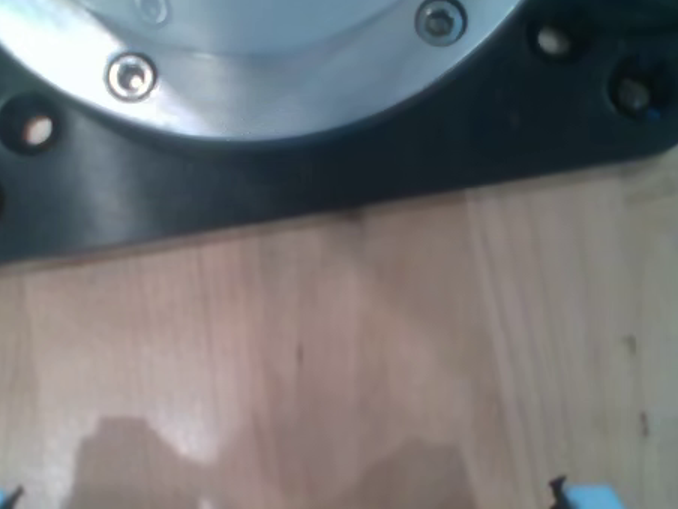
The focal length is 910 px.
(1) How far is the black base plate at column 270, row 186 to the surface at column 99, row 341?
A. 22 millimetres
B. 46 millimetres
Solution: B
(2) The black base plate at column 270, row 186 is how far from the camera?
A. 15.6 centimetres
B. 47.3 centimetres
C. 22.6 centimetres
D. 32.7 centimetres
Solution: A
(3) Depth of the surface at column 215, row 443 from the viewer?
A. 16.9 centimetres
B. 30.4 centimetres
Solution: A
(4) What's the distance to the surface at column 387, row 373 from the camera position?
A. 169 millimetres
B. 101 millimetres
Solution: A
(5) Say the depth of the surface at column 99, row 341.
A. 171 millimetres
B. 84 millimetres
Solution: A
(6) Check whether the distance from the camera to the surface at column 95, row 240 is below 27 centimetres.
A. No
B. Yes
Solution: B
